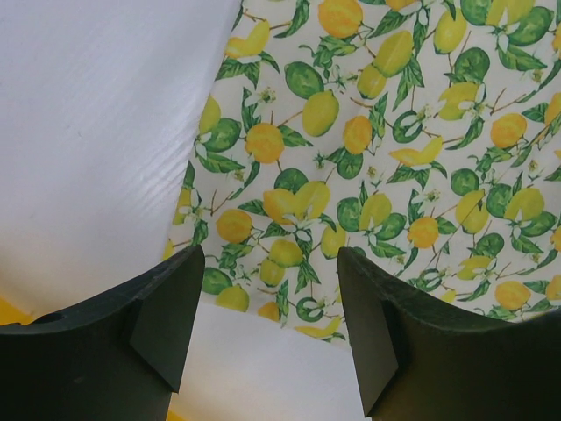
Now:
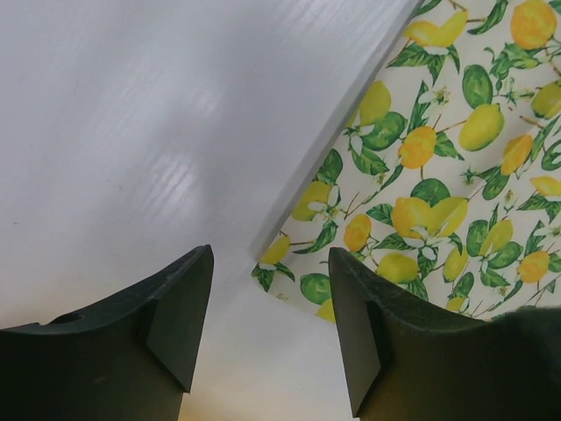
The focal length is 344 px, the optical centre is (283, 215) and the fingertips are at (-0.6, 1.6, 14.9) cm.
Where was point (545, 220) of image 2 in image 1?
[418, 188]
